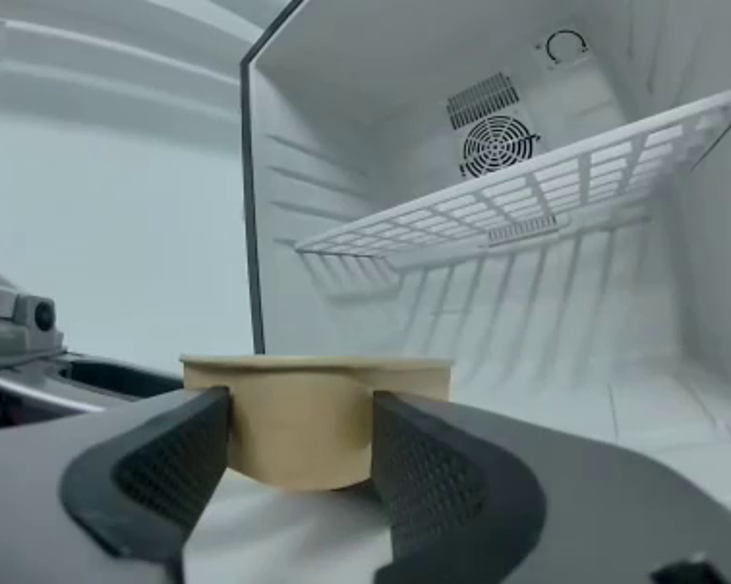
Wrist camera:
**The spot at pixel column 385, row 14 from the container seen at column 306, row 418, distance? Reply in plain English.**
The spot at pixel column 385, row 14 and the container seen at column 306, row 418 sit about 364 mm from each other.

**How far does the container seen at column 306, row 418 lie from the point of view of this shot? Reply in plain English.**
The depth of the container seen at column 306, row 418 is 98 mm.

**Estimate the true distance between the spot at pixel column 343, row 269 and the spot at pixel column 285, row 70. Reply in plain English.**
A string stretched from the spot at pixel column 343, row 269 to the spot at pixel column 285, row 70 would measure 257 mm.

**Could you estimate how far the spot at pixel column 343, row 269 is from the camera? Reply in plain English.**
The spot at pixel column 343, row 269 appears at a camera distance of 341 mm.

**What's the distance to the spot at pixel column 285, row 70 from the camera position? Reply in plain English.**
The depth of the spot at pixel column 285, row 70 is 285 mm.

